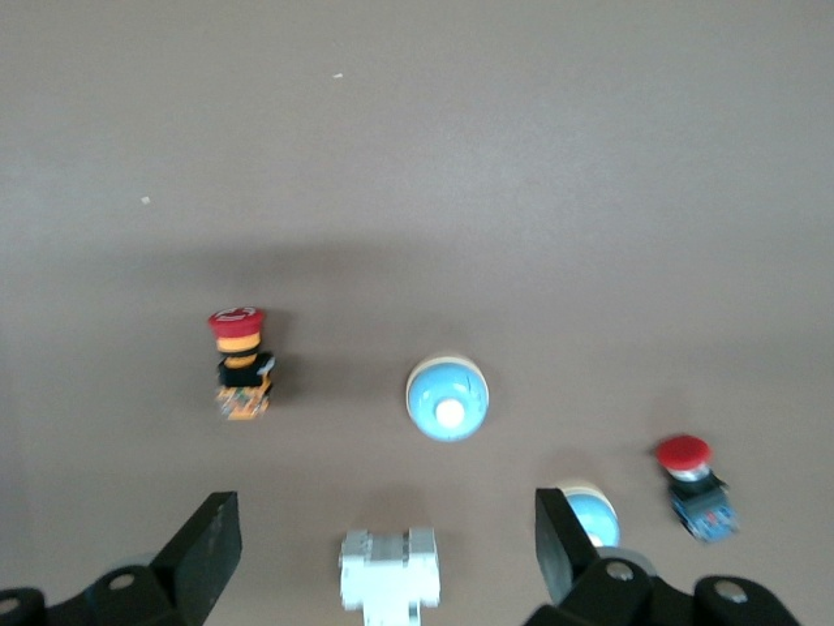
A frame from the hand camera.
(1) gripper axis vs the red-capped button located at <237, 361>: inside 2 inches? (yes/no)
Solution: no
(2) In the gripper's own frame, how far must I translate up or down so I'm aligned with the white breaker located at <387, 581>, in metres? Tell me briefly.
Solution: Shift 0.173 metres down.
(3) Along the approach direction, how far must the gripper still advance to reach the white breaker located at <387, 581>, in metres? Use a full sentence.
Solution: For the fingertips to be even with the white breaker located at <387, 581>, the arm must advance 0.209 metres.
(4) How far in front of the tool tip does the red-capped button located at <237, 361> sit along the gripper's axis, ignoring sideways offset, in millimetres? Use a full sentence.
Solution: Along the tool axis, the red-capped button located at <237, 361> sits beyond the tool tip by 203 millimetres.
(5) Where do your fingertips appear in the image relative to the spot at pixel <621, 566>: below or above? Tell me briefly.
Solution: In the image, the fingertips are above the spot at pixel <621, 566>.
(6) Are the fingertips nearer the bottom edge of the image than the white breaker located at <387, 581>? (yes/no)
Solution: No.
